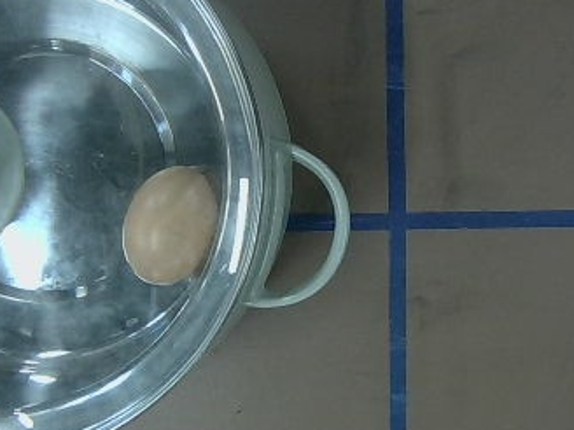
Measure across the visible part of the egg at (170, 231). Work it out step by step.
Physical size ≈ 5.4 cm
Endpoints: (170, 168), (170, 284)
Size in the image = 284 − 168 = 116 px
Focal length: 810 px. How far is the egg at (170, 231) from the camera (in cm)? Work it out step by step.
Depth = focal length × physical size ÷ size in the image = 810 × 5.4 ÷ 116 = 37.7 cm
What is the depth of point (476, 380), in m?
0.47
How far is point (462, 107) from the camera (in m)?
0.46
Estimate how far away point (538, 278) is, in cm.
46.9
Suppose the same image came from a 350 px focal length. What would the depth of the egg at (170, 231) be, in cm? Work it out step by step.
Depth = focal length × physical size ÷ size in the image = 350 × 5.4 ÷ 116 = 16.3 cm
